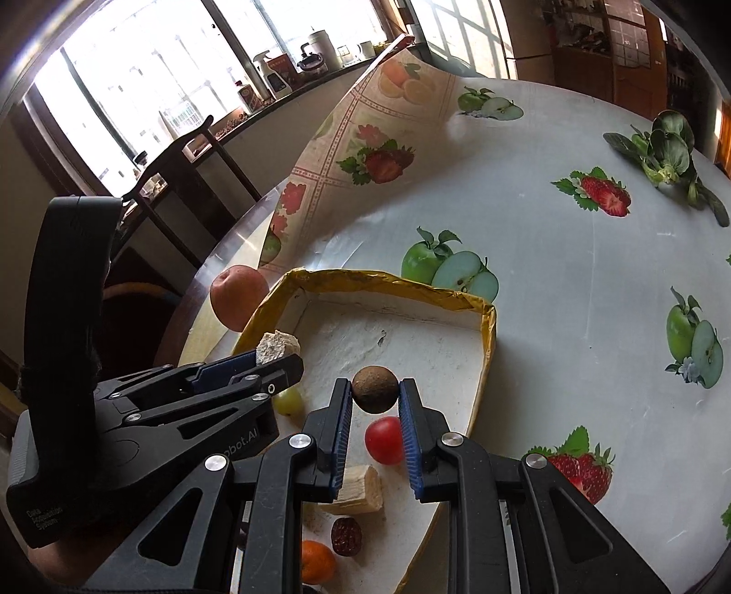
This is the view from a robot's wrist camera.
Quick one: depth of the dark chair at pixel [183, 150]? 74.2 cm
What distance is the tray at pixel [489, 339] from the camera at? 16.3 cm
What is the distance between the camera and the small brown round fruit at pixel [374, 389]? 11.3 cm
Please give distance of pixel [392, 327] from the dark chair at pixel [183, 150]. 108.3 cm
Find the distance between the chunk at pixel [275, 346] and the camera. 17.6 cm
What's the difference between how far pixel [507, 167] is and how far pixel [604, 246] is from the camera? 6.3 cm
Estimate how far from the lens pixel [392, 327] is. 23.5 cm
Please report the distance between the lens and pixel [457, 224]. 24.8 cm
